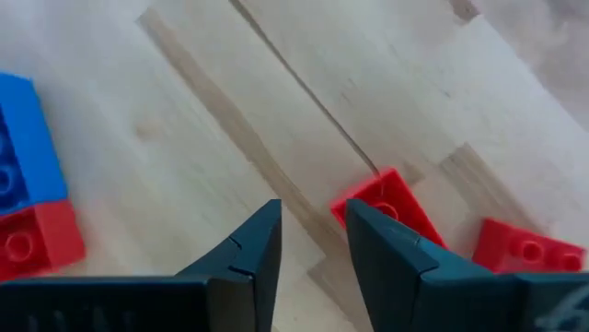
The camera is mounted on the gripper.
Q: If the gripper needs to reach the shorter red block at [41, 243], does it go right or left from the camera's viewpoint? Answer in JSON.
A: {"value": "left"}
Q: Quick one, camera's view: which side of the blue block at [31, 176] is closer to the gripper, left or right? Answer in JSON.
A: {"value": "right"}
Q: Would cropping away the left half of this picture keep the blue block at [31, 176] in view? Answer in JSON.
A: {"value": "no"}
